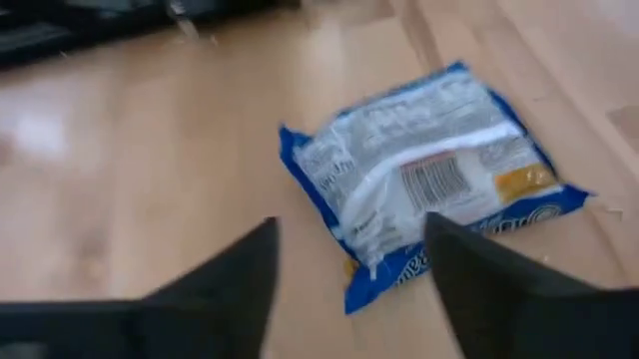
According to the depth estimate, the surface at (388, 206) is 0.155m from the camera.
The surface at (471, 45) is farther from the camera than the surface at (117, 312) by 0.200m.
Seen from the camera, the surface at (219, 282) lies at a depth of 0.064m.
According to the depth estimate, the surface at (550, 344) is 0.055m from the camera.
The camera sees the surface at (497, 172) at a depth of 0.154m.
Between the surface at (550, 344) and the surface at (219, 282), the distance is 0.061m.
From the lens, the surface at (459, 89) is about 0.181m away.
